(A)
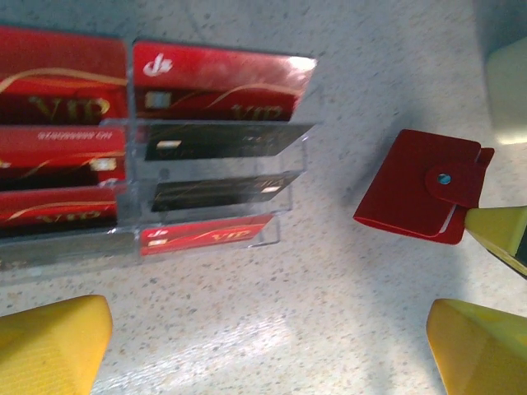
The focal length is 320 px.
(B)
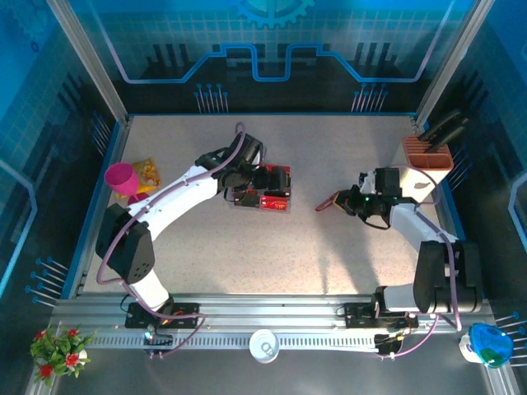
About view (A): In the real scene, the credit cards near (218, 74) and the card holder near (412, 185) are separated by 200 millimeters, point to point.
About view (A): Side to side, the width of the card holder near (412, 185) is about 82 millimeters.
